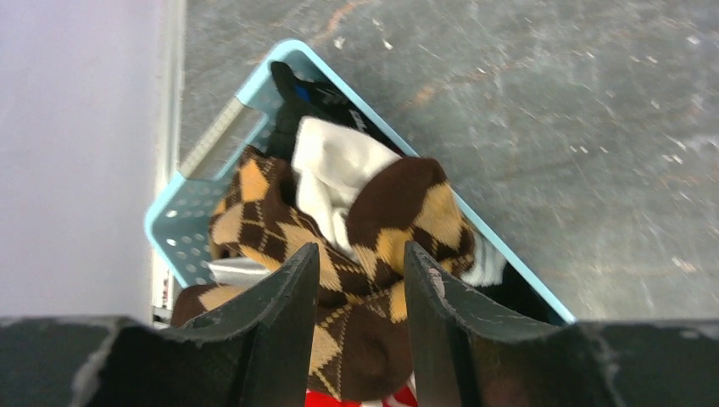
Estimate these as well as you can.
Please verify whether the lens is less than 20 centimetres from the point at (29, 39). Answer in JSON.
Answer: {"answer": false}
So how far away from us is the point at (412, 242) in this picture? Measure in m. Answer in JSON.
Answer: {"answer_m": 0.145}
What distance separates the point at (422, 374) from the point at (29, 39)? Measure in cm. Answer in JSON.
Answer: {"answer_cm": 44.7}
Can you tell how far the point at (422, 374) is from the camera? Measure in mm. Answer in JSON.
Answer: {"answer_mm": 100}
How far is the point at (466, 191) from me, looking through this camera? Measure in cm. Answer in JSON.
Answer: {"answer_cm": 30.9}
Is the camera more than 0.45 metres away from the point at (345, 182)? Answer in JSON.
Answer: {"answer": false}
